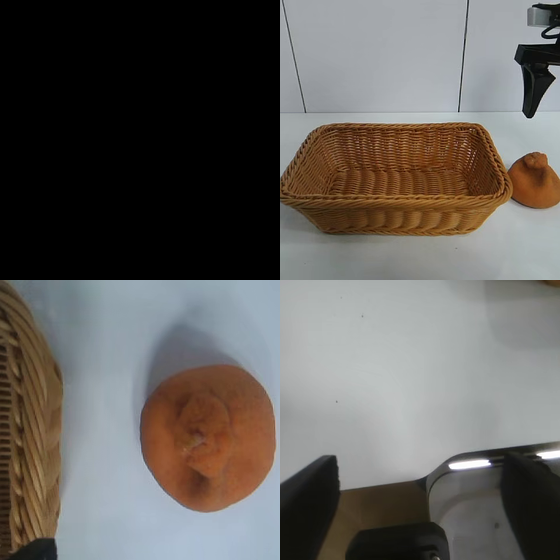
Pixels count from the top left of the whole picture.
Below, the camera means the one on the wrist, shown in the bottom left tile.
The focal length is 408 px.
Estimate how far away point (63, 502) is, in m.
0.28
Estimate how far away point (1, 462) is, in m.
0.28
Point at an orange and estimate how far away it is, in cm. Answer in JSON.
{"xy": [208, 437], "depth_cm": 19.2}
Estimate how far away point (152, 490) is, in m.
0.28
